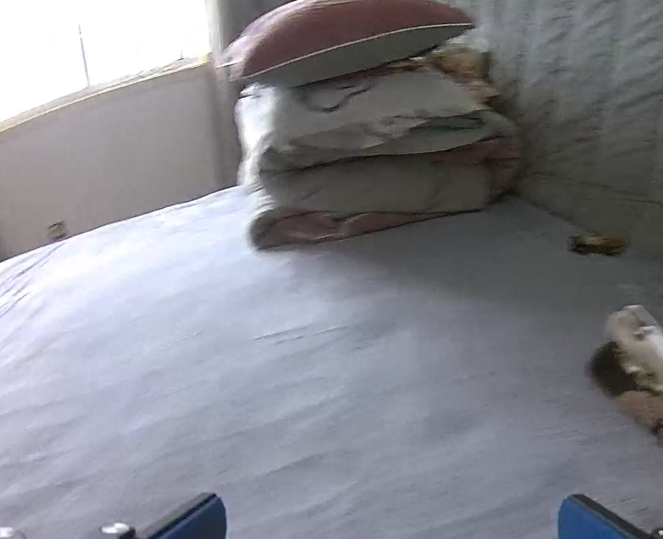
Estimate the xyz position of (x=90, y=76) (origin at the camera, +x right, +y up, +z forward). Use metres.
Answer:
(-1.206, 1.010, 2.257)

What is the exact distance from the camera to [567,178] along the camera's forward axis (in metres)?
0.854

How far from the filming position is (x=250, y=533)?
0.343 metres

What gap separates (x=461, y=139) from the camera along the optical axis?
0.894 metres

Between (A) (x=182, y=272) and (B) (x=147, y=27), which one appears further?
(B) (x=147, y=27)

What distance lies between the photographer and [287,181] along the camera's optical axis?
2.931 ft

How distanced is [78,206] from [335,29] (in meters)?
1.975

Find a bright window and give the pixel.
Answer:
[78, 6]

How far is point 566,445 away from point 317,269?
50.9 centimetres

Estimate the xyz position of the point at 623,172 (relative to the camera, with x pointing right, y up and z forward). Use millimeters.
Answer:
(448, 172, 714)

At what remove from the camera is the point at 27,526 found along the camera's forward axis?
0.375 metres

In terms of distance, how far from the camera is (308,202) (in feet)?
3.002

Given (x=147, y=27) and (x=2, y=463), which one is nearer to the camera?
(x=2, y=463)

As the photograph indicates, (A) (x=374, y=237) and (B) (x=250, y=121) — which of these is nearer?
(A) (x=374, y=237)

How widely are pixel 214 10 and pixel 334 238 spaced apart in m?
1.716

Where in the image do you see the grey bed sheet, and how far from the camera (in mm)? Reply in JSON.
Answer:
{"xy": [188, 373], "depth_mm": 581}

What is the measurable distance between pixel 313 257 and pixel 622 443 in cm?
59.6

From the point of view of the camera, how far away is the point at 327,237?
0.924 meters

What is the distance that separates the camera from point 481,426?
1.345 ft
